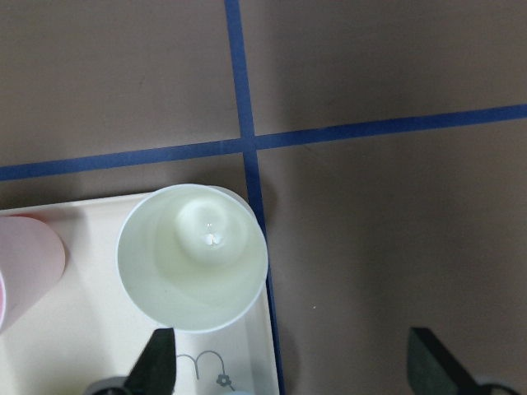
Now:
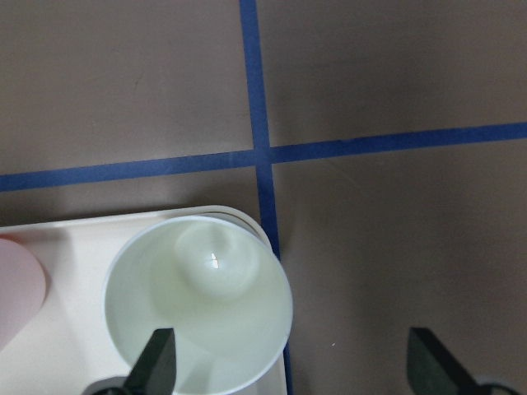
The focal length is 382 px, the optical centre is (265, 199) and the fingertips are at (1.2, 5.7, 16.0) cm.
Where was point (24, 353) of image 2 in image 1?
[46, 318]
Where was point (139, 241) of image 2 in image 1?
[144, 209]
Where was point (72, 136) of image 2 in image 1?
[86, 129]
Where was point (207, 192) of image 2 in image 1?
[201, 176]
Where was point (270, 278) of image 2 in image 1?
[255, 245]
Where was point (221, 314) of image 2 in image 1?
[215, 278]
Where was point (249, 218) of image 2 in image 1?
[238, 196]
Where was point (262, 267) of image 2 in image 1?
[248, 237]
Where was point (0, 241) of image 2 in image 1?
[26, 218]
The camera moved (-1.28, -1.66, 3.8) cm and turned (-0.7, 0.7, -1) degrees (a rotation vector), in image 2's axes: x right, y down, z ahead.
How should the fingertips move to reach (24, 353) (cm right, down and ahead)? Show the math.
Same point in image 1: (46, 318)
Lens distortion: small
Without the rotation = (46, 318) rotated by (0.7, -0.7, 1) degrees = (39, 310)
Shift in y = 310 - 353 = -43 px
Pixels from centre = 310 - 199 = 111 px
Depth = (focal length * move down - pixels from centre * move ahead) / shift = (382 * (-1.66) - 111 * 3.8) / (-43) = (-634.12 - 421.8) / (-43) = -1055.92 / (-43) = 24.6 cm
Right of the camera = (x - centre x) * depth / focal length = (24 - 265) * 24.6 / 382 = -15.5 cm
Down from the camera = (y - centre y) * depth / focal length = (353 - 199) * 24.6 / 382 = 9.9 cm
Offset = (right, down, depth) - fingertips = (-15.5, 9.9, 24.6) - (1.2, 5.7, 16.0) = (-16.7, 4.2, 8.6) cm
Is that point where the fingertips would close? no
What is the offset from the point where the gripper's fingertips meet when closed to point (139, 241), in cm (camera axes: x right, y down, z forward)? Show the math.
Same point in image 1: (144, 209)
Lens distortion: small
Without the rotation = (144, 209) rotated by (0.7, -0.7, 1) degrees = (139, 202)
Shift in y = 202 - 241 = -39 px
Pixels from centre = 202 - 199 = 3 px
Depth = (focal length * move down - pixels from centre * move ahead) / shift = (382 * (-1.66) - 3 * 3.8) / (-39) = (-634.12 - 11.4) / (-39) = -645.52 / (-39) = 16.6 cm
Right of the camera = (x - centre x) * depth / focal length = (139 - 265) * 16.6 / 382 = -5.5 cm
Down from the camera = (y - centre y) * depth / focal length = (241 - 199) * 16.6 / 382 = 1.8 cm
Offset = (right, down, depth) - fingertips = (-5.5, 1.8, 16.6) - (1.2, 5.7, 16.0) = (-6.7, -3.9, 0.6) cm
Is that point where the fingertips would close? no
